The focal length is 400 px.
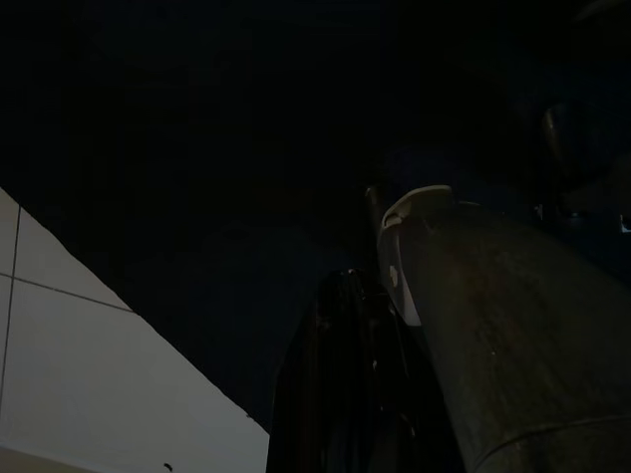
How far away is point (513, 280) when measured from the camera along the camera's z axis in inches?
4.64

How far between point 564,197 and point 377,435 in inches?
23.61

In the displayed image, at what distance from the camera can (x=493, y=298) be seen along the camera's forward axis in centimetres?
11.5

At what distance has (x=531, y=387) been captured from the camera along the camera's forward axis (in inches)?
3.45

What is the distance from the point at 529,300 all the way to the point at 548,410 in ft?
0.112

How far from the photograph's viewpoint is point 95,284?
2.178 ft

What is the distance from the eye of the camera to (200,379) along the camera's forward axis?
2.180 ft

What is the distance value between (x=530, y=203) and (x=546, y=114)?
123mm

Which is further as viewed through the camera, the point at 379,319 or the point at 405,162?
the point at 405,162

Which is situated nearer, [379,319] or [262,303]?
[379,319]

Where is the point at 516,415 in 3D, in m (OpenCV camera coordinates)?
(0.042, 0.037, 0.081)

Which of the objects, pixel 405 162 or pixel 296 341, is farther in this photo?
pixel 405 162

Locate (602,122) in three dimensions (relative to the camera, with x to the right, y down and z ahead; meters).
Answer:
(0.387, -0.153, 0.524)

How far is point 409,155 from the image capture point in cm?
54.9

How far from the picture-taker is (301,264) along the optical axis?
588 mm

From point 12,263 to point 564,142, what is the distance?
903mm

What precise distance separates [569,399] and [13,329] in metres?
0.893

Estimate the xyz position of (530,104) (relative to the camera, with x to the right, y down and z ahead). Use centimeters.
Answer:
(29.0, -17.8, 52.5)

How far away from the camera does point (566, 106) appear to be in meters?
0.522

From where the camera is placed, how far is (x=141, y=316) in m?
0.652
